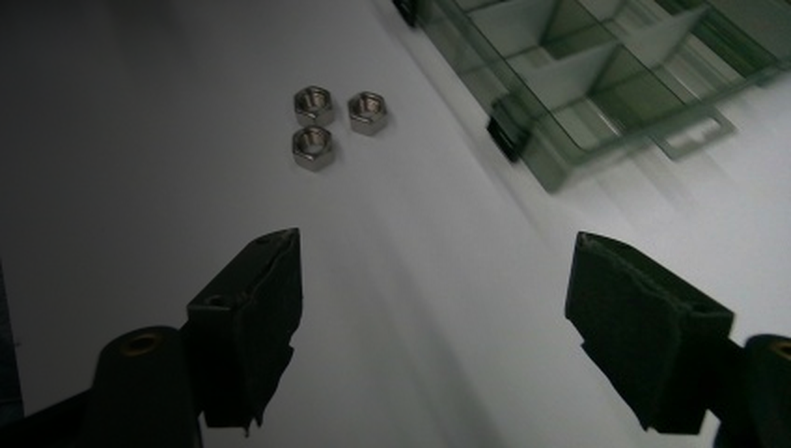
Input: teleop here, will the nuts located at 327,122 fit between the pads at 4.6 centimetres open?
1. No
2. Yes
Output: 2
